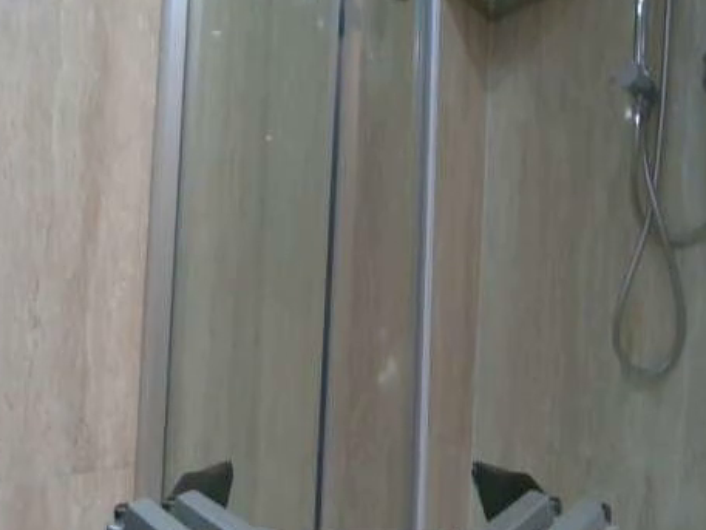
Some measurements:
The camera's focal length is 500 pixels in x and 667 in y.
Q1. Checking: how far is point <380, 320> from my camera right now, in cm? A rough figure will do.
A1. 47 cm or so.

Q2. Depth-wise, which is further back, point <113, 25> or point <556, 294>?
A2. Point <556, 294> is deeper.

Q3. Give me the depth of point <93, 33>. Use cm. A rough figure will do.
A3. Its depth is about 73 cm.

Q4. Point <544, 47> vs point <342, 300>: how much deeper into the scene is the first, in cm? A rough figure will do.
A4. The gap is 81 cm.

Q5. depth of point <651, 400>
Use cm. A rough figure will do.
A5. About 105 cm from the camera.

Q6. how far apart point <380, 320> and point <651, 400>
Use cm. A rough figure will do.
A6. Around 84 cm.

